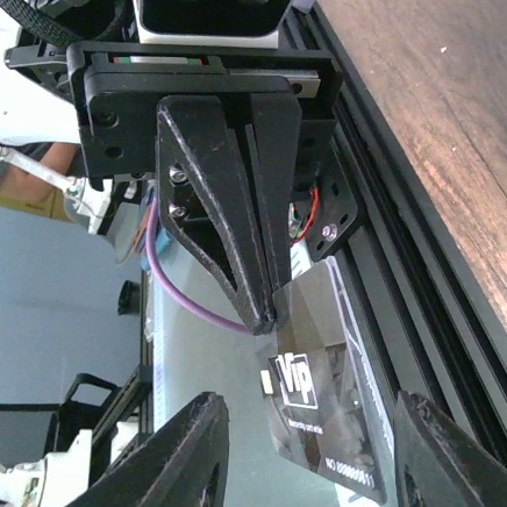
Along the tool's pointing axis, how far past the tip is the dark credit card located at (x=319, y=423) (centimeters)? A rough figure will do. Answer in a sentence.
The approach depth from the fingertips to the dark credit card located at (x=319, y=423) is about 2 cm.
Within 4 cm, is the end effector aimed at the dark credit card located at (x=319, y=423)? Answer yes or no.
yes
